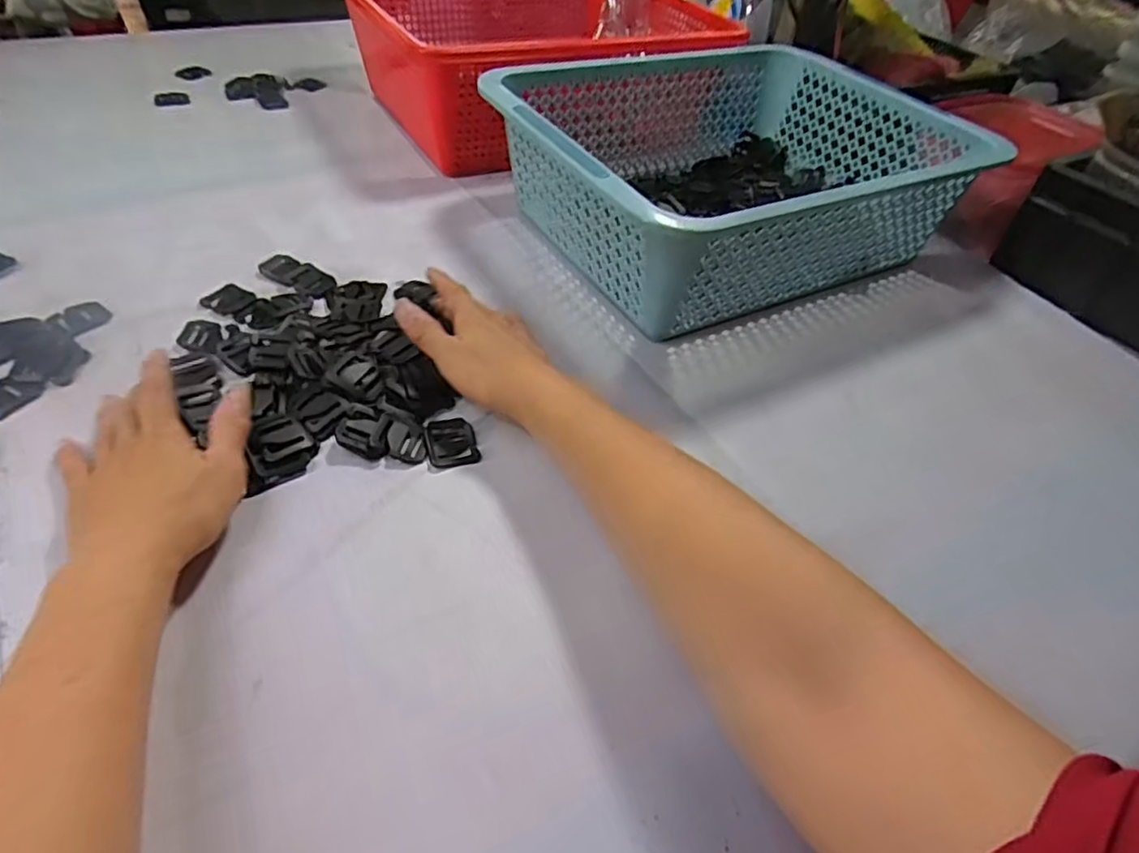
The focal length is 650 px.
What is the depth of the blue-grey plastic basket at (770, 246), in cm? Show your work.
Endpoints: (514, 192), (1016, 148)
Real size: about 45.9 cm
Apparent size = sqrt((1016 - 514)^2 + (192 - 148)^2) = 504 px
Depth = focal length * real size / apparent size = 650 * 45.9 / 504 = 59.2 cm
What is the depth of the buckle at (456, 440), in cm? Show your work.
Endpoints: (426, 447), (476, 438)
Real size: about 3.2 cm
Apparent size = sqrt((476 - 426)^2 + (447 - 438)^2) = 51 px
Depth = focal length * real size / apparent size = 650 * 3.2 / 51 = 40.8 cm
